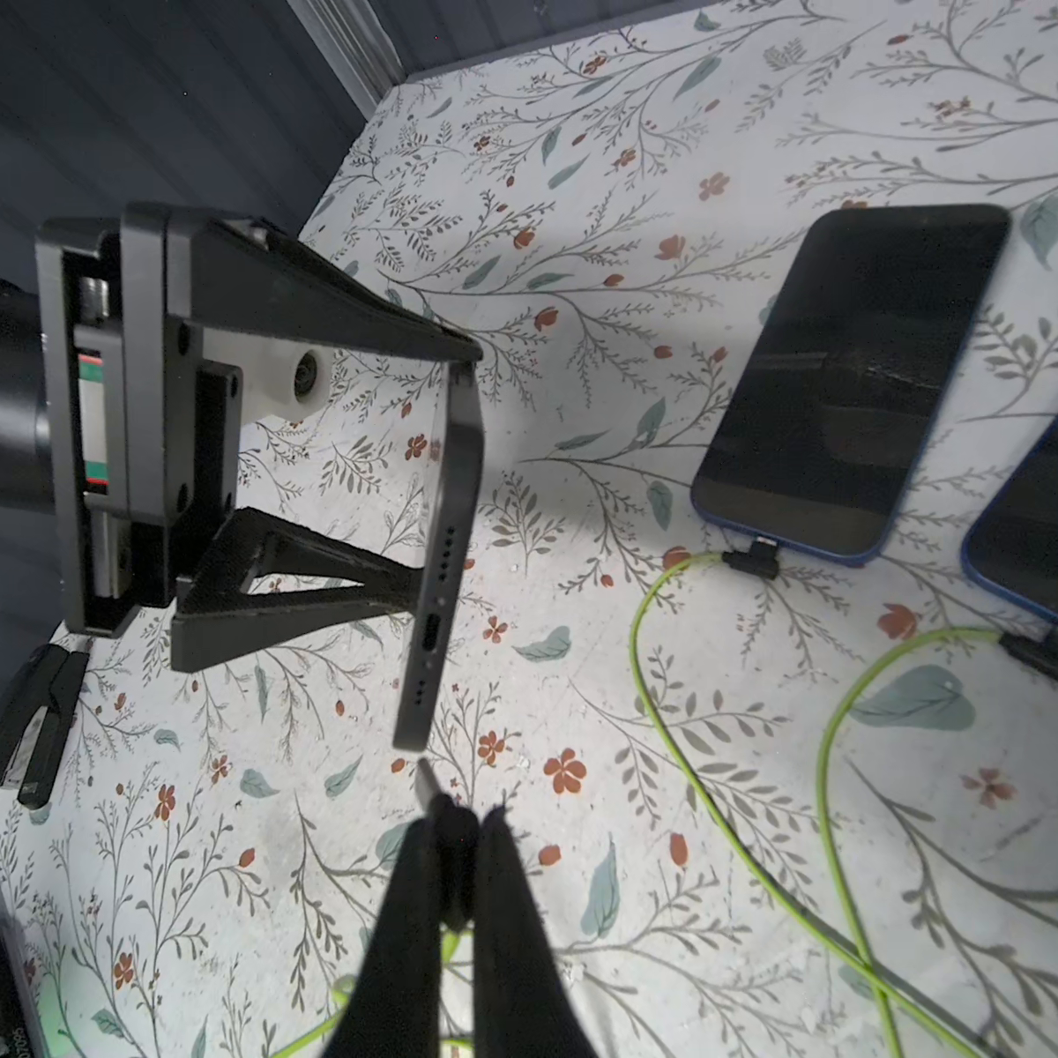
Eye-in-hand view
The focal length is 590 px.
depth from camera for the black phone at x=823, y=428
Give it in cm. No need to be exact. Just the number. 23
